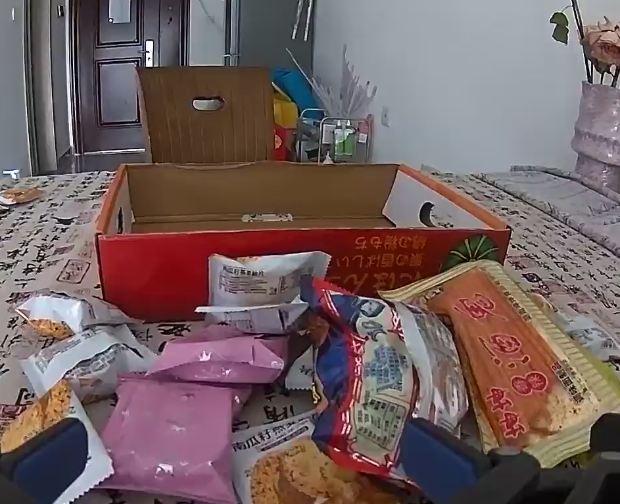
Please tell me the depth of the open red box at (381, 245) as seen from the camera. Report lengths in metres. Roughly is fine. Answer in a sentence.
The open red box at (381, 245) sits about 0.36 m away.
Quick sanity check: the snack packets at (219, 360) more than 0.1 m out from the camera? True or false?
true
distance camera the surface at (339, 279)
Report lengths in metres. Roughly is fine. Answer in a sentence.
I'd estimate 0.36 m.
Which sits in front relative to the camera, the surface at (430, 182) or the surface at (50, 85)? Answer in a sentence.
The nearer one is the surface at (430, 182).
